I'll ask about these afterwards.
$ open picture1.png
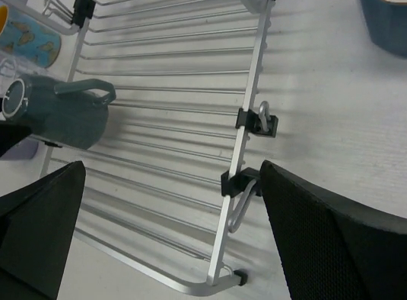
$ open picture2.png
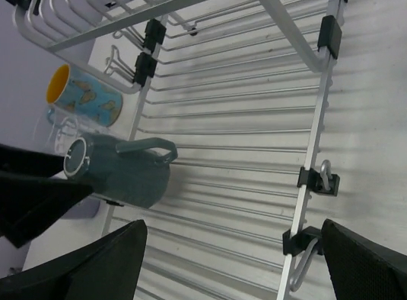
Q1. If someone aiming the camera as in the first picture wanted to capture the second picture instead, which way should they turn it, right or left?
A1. left

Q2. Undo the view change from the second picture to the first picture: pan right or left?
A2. left

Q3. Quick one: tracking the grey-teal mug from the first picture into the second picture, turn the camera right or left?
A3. right

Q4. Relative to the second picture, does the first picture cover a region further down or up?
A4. down

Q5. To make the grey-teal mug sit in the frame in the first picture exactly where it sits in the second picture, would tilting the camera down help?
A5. no

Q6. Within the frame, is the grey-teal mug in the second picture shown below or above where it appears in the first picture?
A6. below

